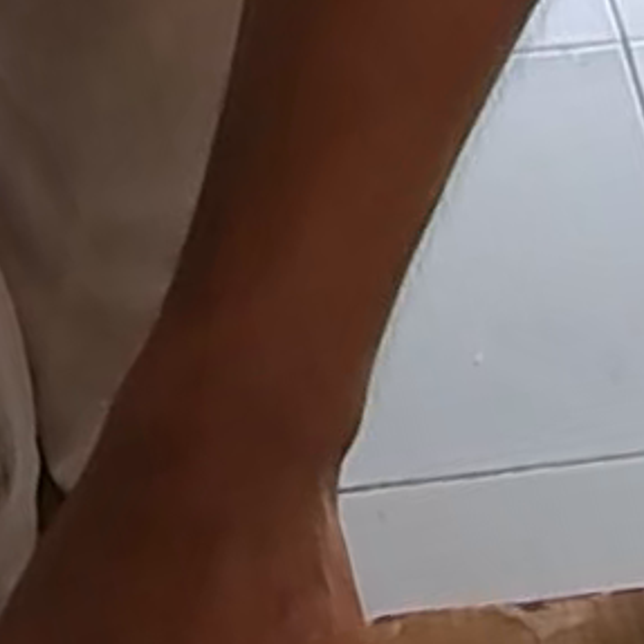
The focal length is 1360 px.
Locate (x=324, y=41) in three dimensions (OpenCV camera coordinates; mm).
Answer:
(0, -59, 297)

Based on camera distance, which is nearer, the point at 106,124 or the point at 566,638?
the point at 566,638

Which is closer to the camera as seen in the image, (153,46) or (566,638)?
(566,638)

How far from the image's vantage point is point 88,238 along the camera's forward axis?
777 millimetres

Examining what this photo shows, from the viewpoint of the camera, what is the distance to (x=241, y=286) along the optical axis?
30.3cm

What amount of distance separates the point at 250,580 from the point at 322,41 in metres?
0.117

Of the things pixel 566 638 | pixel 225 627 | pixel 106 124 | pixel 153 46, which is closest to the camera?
pixel 225 627

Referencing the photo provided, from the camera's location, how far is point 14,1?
2.032ft

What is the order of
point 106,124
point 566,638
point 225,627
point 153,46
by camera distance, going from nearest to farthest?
point 225,627
point 566,638
point 153,46
point 106,124

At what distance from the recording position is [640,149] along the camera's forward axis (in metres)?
1.208

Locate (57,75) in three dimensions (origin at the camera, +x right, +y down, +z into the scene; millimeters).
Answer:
(-128, -118, 662)

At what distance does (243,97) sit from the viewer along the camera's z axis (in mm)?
315

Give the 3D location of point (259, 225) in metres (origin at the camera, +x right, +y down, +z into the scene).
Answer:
(-0.014, -0.021, 0.303)

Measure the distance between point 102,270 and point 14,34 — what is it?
7.22 inches

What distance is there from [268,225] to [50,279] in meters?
0.540

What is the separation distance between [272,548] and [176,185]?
1.430 feet

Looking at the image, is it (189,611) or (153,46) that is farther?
(153,46)

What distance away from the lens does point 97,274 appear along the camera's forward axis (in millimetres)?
801

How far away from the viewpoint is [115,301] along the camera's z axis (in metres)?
0.817

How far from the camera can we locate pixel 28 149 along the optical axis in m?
0.731

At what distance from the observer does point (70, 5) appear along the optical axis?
608 mm

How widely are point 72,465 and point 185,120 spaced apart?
331 mm
